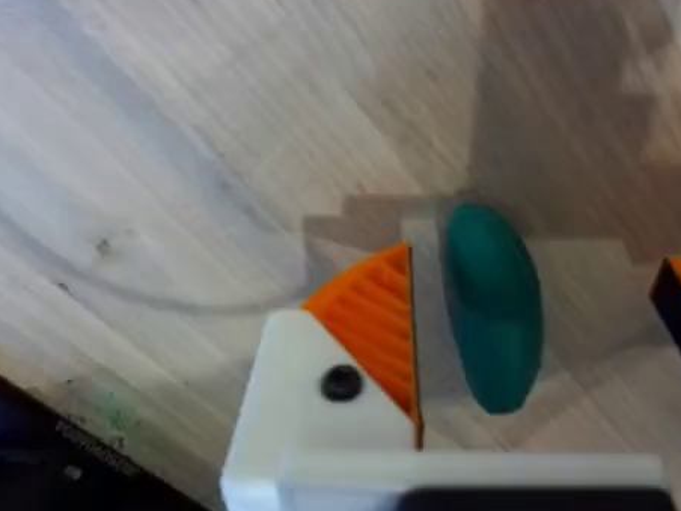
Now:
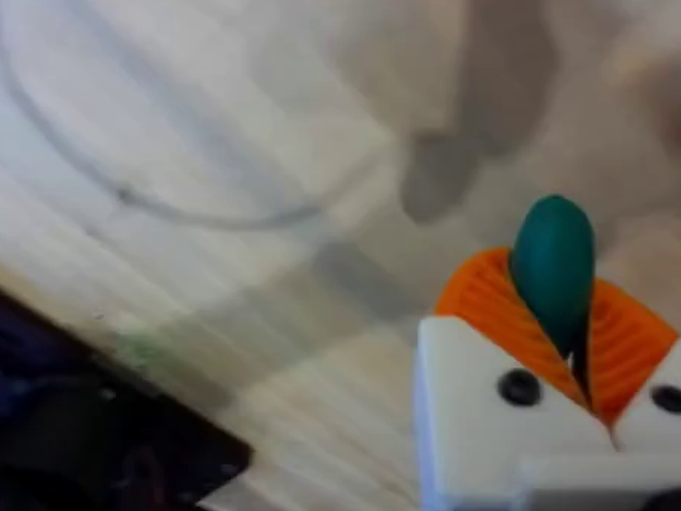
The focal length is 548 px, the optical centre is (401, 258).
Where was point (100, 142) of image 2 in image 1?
[73, 180]
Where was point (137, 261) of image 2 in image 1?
[116, 321]
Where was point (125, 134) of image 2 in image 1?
[106, 173]
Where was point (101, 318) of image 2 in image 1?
[70, 382]
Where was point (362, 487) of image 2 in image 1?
out of view
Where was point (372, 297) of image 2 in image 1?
hidden
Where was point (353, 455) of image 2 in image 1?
out of view
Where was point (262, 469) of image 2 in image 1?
out of view
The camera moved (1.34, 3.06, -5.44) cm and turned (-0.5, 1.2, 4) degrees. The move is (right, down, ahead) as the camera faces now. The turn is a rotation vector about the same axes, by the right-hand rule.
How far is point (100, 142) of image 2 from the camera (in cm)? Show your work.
In image 1: (73, 180)
Lens distortion: small
With the camera's turn undone = (73, 180) rotated by (0.5, -1.2, -4) degrees = (52, 198)
Disparity in y = 198 - 142 = 56 px
Pixels from centre = 198 - 258 = -60 px
Depth = (focal length * move down - pixels from centre * move ahead) / disparity = (548 * 3.06 - (-60) * (-5.44)) / 56 = (1676.88 - 326.4) / 56 = 1350.48 / 56 = 24.1 cm
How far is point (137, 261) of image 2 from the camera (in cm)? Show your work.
In image 1: (116, 321)
Lens distortion: small
With the camera's turn undone = (116, 321) rotated by (0.5, -1.2, -4) degrees = (107, 337)
Disparity in y = 337 - 261 = 76 px
Pixels from centre = 337 - 258 = 79 px
Depth = (focal length * move down - pixels from centre * move ahead) / disparity = (548 * 3.06 - 79 * (-5.44)) / 76 = (1676.88 - (-429.76)) / 76 = 2106.64 / 76 = 27.7 cm
